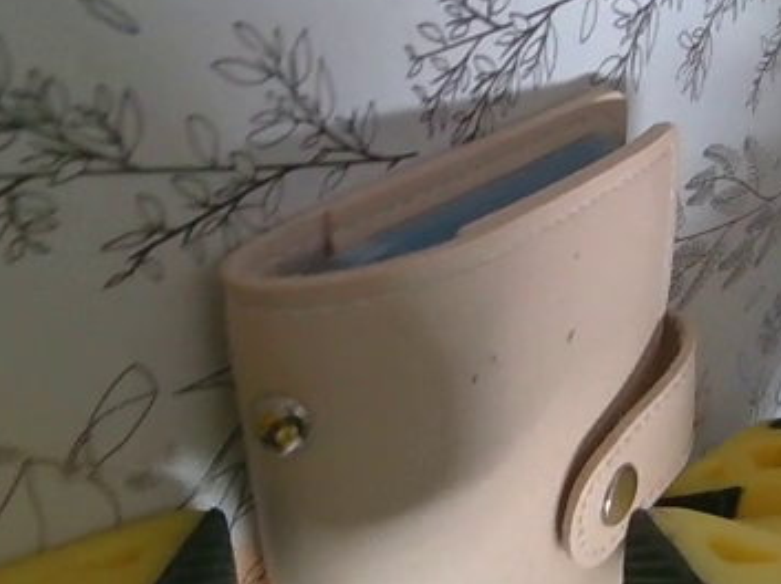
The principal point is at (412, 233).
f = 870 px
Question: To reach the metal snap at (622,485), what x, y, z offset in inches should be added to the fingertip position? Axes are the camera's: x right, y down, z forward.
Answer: (1.2, 0.2, 1.5)

